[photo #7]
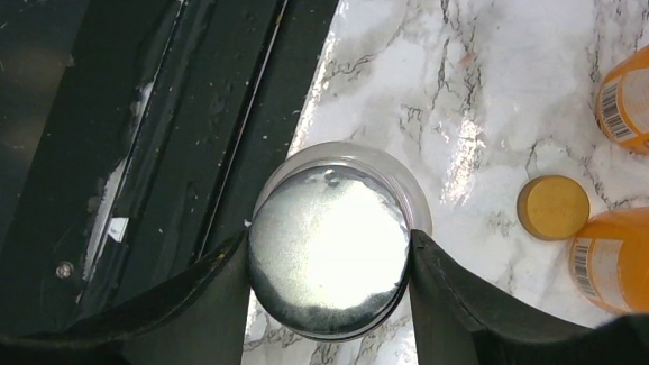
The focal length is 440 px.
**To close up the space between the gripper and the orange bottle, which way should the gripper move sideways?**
right

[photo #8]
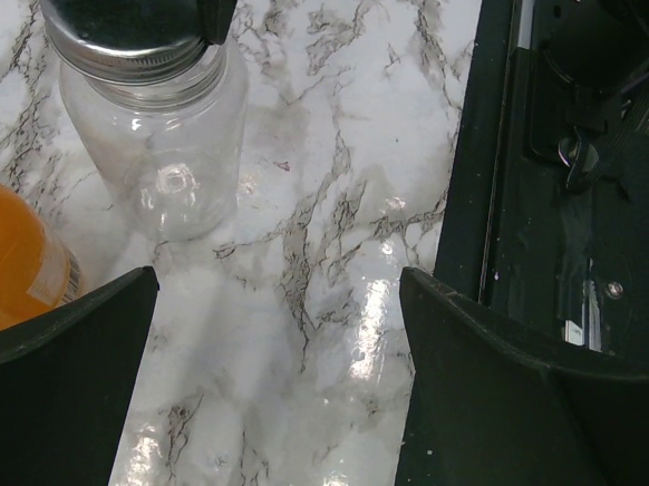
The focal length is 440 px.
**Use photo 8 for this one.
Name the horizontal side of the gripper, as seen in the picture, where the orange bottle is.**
left

